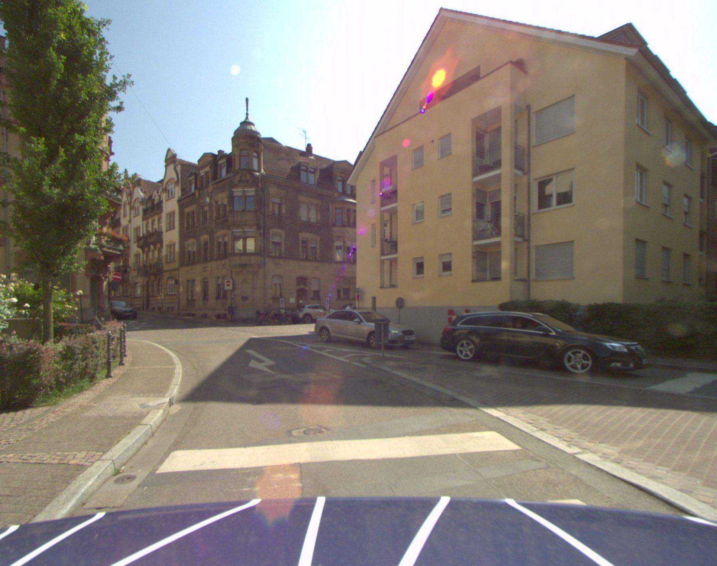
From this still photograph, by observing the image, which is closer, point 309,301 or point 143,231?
point 309,301

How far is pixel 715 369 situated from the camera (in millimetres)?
10235

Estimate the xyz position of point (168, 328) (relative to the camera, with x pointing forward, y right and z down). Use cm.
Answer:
(2289, -1264, 297)

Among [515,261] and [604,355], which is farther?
[515,261]

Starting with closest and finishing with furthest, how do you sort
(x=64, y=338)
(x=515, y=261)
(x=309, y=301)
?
1. (x=64, y=338)
2. (x=515, y=261)
3. (x=309, y=301)

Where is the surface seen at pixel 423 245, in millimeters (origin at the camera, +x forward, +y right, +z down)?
(18889, 3060, -1777)

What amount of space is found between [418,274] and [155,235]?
31872mm

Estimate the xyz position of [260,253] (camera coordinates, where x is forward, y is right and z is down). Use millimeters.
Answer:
(28702, -7940, -2241)

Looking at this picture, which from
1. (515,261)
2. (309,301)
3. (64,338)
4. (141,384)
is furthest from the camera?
(309,301)

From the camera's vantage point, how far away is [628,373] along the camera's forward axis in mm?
8247

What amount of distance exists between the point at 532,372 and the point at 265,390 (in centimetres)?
685

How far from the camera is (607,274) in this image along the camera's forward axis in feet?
46.4

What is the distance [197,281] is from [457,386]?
31.6m

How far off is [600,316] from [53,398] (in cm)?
1462

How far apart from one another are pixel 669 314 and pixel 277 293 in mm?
28341

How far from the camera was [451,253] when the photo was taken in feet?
57.6

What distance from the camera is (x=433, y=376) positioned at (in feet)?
27.4

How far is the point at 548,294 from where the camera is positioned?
1560 cm

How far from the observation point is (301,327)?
2502cm

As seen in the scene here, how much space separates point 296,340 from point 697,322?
46.5 feet

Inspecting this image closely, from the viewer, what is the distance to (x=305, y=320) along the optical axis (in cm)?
2798

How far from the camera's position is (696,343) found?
11143 millimetres

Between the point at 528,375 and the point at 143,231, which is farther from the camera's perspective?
the point at 143,231
